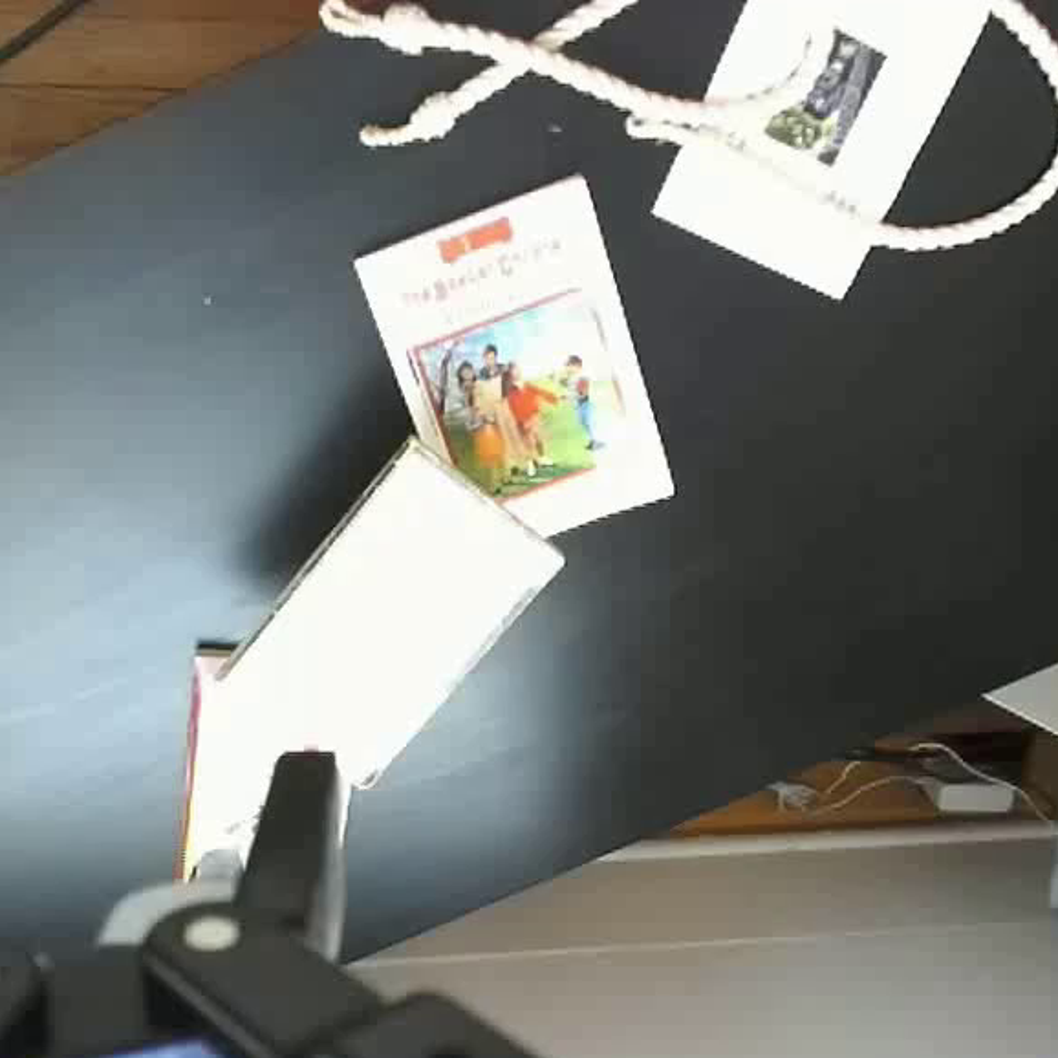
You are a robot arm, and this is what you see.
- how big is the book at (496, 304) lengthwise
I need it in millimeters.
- 191 mm
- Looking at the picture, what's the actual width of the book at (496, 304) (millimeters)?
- 135 mm
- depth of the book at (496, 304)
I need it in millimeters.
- 765 mm
